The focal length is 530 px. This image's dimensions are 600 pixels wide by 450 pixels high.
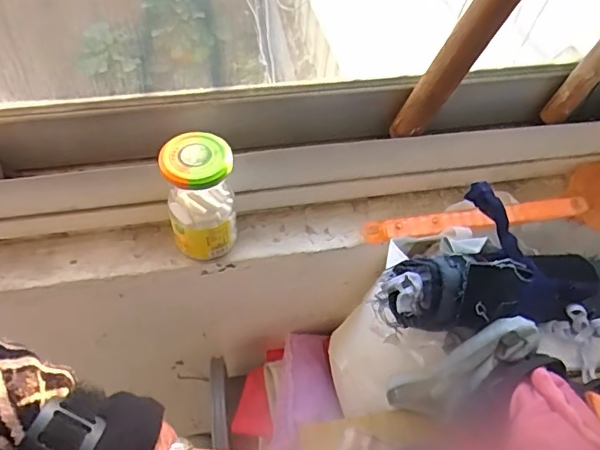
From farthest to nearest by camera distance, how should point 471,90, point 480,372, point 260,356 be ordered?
point 260,356 → point 471,90 → point 480,372

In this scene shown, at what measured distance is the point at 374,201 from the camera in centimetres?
57.9

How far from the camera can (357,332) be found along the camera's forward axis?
569 mm

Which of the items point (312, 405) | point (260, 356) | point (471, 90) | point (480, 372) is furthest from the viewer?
point (260, 356)

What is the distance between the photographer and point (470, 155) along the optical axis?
1.856 ft

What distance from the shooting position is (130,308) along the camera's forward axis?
0.566 metres

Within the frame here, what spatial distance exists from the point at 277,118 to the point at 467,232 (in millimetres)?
227

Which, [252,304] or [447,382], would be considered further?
[252,304]

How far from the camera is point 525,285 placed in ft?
1.605

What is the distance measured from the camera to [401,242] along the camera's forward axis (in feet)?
1.751

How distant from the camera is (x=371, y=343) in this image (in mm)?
552

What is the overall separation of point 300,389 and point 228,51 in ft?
1.241

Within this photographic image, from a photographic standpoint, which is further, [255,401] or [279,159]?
[255,401]

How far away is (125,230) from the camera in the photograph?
543 mm

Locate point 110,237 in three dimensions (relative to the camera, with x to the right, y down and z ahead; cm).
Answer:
(-19.4, 1.3, 54.1)

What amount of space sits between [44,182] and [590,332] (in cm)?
54.1

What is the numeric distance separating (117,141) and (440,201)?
0.350 metres

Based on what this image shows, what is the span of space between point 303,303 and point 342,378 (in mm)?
100

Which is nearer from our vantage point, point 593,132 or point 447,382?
point 447,382

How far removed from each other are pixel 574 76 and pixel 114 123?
0.458 metres

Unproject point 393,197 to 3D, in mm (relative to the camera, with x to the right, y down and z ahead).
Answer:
(103, -30, 583)

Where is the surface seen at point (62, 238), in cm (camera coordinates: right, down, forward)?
(-24.0, 1.4, 53.2)

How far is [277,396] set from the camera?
628 millimetres
